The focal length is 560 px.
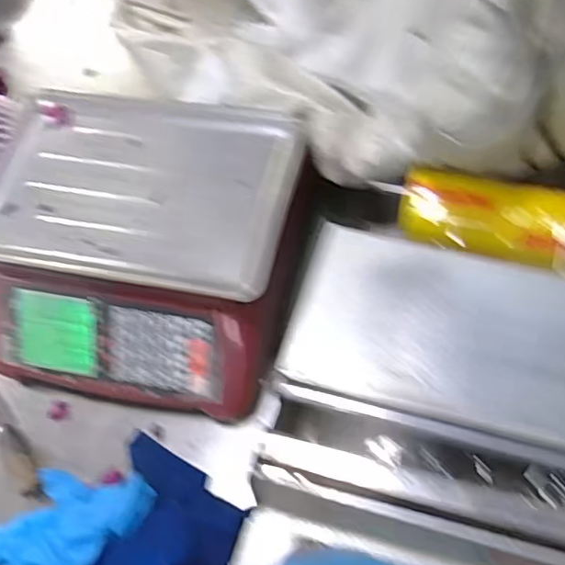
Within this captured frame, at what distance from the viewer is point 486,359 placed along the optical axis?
52.1cm

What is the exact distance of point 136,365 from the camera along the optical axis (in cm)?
63.2

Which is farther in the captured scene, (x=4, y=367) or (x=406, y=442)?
(x=4, y=367)

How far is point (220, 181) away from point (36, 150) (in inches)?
8.22

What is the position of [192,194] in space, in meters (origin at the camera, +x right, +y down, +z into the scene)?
(-0.094, -0.088, 0.669)

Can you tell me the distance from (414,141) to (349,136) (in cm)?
7.5

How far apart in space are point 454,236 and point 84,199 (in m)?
0.404

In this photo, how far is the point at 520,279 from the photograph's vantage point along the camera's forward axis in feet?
1.795

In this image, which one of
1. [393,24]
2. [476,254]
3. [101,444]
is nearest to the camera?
[476,254]

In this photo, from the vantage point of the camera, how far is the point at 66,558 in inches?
22.46

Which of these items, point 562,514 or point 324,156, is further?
point 324,156

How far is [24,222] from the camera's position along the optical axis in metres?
0.667

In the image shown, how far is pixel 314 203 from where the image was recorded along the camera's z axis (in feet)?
2.328

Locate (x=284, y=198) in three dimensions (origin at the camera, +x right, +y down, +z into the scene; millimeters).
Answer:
(6, -81, 628)

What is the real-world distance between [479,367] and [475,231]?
0.506 ft

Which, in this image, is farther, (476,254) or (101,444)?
(101,444)

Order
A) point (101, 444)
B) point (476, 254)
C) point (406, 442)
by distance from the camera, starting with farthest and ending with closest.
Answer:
point (101, 444), point (476, 254), point (406, 442)

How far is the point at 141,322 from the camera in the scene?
2.054 ft

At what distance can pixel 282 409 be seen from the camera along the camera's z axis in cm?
61.5

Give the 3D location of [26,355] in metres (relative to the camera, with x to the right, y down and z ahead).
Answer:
(-0.282, 0.088, 0.662)

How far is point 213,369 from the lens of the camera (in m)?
0.610

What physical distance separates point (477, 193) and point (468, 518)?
0.348 meters

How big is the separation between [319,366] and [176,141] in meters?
0.314
